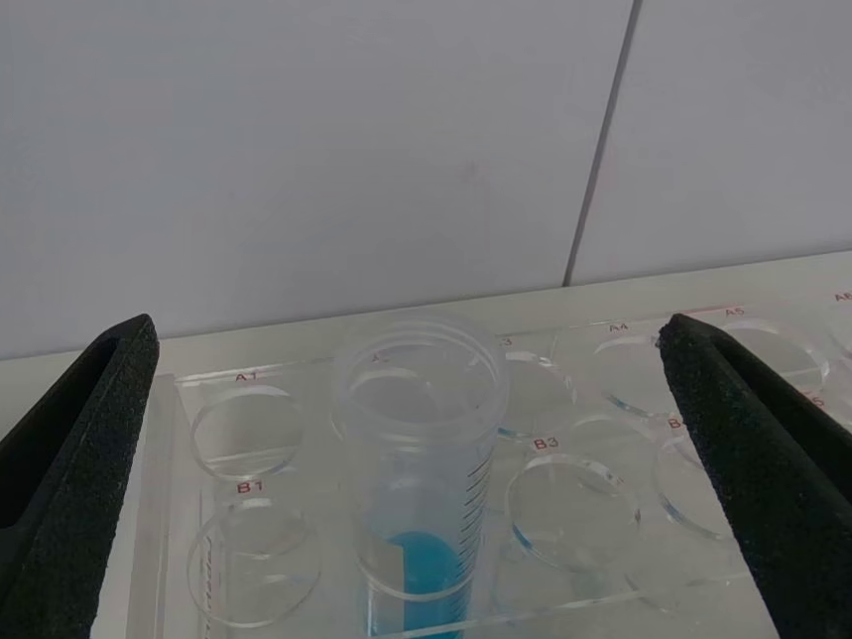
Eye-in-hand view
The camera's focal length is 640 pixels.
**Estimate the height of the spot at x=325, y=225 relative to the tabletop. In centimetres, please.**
Its height is 5.4cm.

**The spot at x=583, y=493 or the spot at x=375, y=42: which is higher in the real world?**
It's the spot at x=375, y=42.

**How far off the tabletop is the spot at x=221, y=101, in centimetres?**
It's 11.1cm up.

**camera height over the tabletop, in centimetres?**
It's 21.6cm up.

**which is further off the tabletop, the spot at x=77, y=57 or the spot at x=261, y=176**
The spot at x=77, y=57 is higher.

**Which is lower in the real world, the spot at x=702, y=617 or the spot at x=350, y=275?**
The spot at x=702, y=617 is lower.

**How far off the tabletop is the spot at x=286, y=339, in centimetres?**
It's 0.0cm up.

